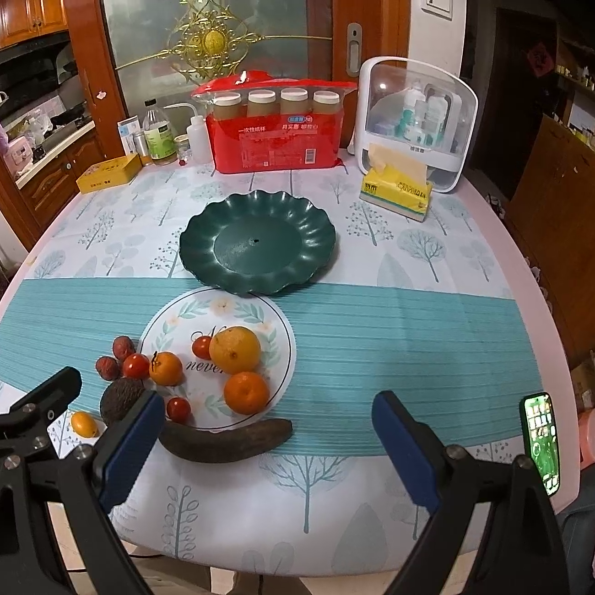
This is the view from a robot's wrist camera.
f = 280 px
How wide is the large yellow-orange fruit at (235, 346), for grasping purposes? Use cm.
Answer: About 5.4 cm across.
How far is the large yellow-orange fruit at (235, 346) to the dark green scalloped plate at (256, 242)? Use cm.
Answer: ~20.4 cm
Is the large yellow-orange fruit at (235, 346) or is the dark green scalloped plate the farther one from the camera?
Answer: I think the dark green scalloped plate.
